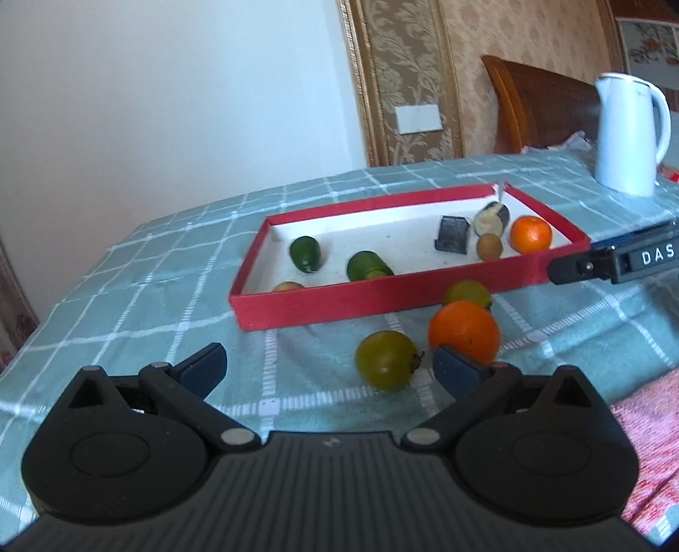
How wide is the olive-green round fruit @ (305, 250), so I know how far to open the claw? In inches, please. A rough figure will do.
=> Somewhere near 1 inch.
Camera distance of the olive-green round fruit @ (305, 250)? In inches, please. A rough figure will do.
=> Roughly 12 inches from the viewpoint.
what is distance between the olive-green round fruit @ (305, 250) and the red box @ (411, 213)
In inches, please. A rough figure will do.
=> My estimate is 6 inches.
